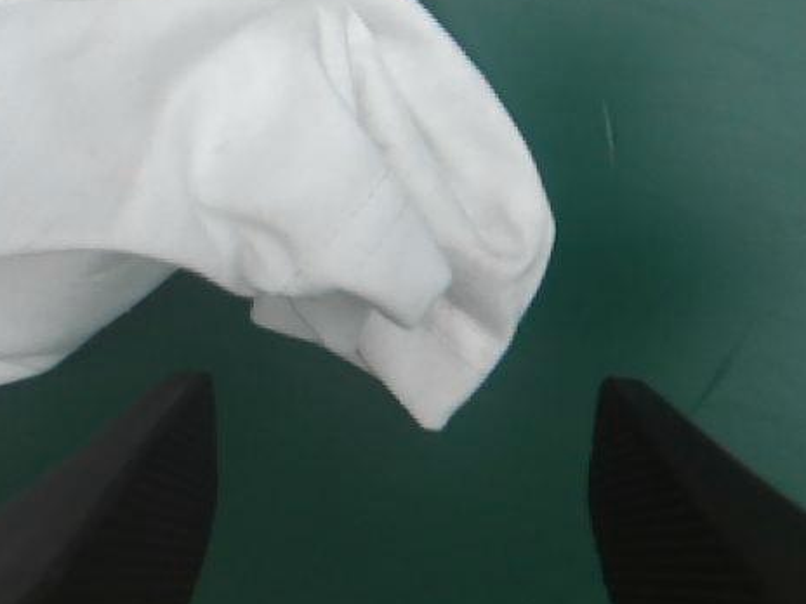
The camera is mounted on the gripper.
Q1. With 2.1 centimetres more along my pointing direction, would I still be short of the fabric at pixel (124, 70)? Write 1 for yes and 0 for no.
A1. 1

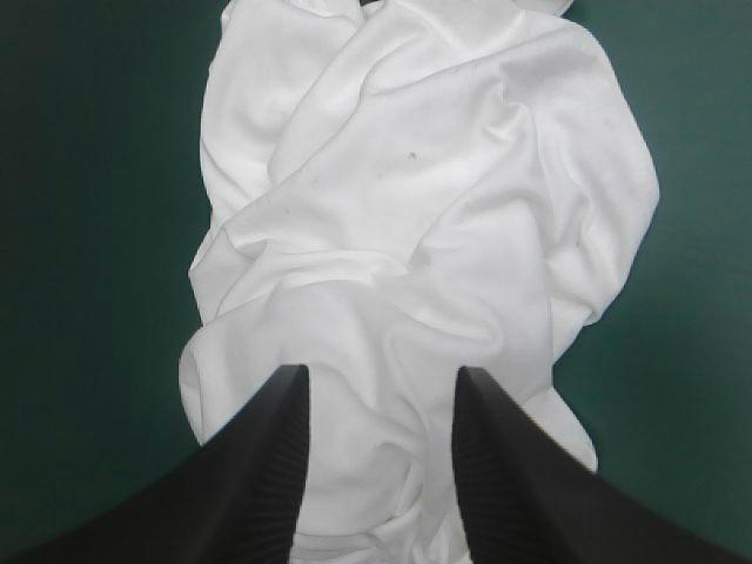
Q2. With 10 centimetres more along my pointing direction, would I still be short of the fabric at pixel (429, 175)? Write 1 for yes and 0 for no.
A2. 1

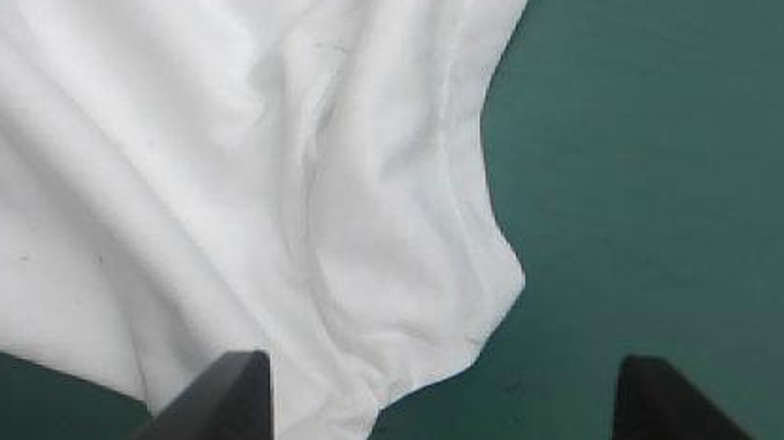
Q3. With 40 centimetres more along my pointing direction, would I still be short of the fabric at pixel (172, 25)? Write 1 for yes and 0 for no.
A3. 0

